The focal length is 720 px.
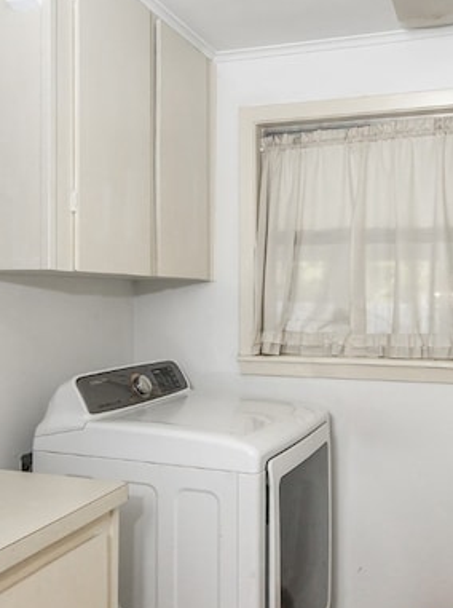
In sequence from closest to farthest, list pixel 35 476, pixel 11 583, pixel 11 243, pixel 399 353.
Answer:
pixel 11 583
pixel 35 476
pixel 11 243
pixel 399 353

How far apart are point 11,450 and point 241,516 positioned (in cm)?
81

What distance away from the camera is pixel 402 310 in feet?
8.61

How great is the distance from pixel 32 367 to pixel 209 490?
0.80 meters

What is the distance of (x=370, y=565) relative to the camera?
102 inches

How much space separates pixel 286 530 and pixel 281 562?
0.10 m

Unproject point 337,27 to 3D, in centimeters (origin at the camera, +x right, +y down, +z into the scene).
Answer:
(39, -94, 268)

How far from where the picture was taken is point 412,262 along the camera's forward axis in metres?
2.64

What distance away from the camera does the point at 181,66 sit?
8.70 ft

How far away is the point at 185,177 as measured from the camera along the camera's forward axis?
8.72ft

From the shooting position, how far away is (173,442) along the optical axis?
187 centimetres

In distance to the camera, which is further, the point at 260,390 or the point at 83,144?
the point at 260,390

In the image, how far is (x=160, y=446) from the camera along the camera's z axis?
6.16ft

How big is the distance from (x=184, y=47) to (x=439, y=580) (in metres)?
2.12

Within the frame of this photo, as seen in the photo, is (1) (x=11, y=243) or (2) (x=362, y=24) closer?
(1) (x=11, y=243)

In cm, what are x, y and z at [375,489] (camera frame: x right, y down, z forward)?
(56, 70, 262)

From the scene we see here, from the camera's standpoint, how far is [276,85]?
9.40 feet

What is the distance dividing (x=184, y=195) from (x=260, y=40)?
66cm

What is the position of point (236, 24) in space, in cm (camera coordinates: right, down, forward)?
(4, -94, 267)

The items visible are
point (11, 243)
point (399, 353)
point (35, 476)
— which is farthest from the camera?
point (399, 353)

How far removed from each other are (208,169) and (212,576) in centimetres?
162

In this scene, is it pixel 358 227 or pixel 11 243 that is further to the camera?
pixel 358 227

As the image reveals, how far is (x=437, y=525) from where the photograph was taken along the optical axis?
8.27 feet
